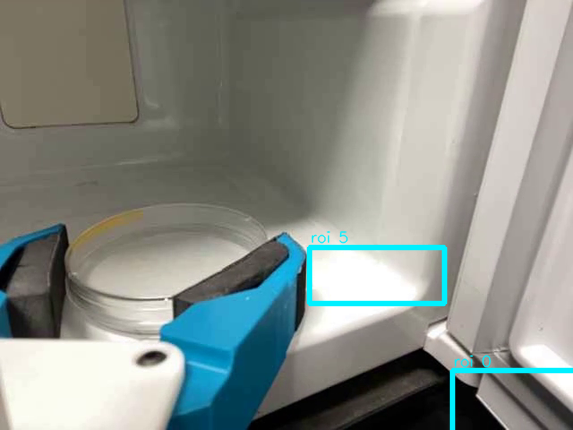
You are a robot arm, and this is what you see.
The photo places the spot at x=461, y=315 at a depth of 185 millimeters.
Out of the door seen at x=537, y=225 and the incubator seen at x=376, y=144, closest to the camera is the door.
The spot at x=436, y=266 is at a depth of 180 millimeters.
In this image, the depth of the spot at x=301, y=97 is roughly 255 millimeters.
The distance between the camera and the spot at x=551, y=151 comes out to 123 millimeters.
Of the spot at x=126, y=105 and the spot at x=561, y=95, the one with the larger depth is the spot at x=126, y=105.
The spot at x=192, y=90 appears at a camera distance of 361 millimeters.
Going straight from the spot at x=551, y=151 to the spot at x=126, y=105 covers 322 millimeters.
